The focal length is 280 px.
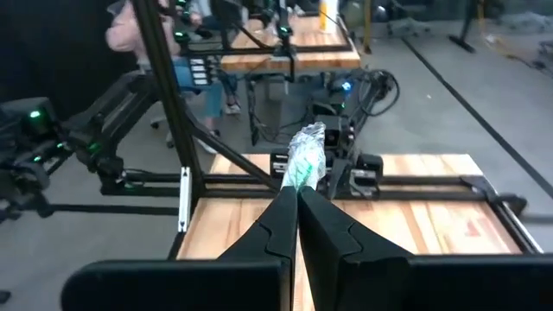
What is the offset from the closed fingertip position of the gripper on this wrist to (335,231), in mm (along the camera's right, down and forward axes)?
(5, 1, -38)

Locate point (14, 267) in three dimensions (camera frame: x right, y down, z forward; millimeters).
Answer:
(-1424, 627, 1531)

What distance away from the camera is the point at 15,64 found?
6.611 feet

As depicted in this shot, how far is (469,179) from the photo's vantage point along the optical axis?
71.7 centimetres

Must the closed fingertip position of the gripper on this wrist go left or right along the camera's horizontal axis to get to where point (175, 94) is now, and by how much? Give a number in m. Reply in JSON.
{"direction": "left", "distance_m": 0.212}

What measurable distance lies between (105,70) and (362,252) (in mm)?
3488

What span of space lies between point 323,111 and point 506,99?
121.62 inches

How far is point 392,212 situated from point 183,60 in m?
1.650

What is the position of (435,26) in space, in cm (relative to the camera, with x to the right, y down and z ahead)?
(239.0, -187.7, 414.2)

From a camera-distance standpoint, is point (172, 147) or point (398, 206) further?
point (172, 147)

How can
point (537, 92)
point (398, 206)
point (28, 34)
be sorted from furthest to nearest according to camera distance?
point (537, 92)
point (28, 34)
point (398, 206)

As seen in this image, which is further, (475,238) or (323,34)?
(323,34)

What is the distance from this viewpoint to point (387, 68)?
11.291 feet

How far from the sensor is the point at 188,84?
6.575ft

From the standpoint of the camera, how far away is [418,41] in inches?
160.95

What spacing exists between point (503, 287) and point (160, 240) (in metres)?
1.790

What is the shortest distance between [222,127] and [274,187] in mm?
1839

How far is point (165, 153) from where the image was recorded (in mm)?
2302

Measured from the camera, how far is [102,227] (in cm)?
171.2

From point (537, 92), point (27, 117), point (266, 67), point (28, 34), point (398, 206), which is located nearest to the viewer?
point (27, 117)

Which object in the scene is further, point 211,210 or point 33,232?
point 33,232

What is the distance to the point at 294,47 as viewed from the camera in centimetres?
163.5

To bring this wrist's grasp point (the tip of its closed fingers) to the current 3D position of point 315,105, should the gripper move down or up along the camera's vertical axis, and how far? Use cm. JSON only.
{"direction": "up", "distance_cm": 10.0}

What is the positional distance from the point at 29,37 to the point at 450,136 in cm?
338.4

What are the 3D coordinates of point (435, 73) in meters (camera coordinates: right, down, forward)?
(1.862, -0.919, 3.252)

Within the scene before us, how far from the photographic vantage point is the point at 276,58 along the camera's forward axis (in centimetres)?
154.5

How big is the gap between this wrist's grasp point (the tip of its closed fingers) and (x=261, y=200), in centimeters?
63.0
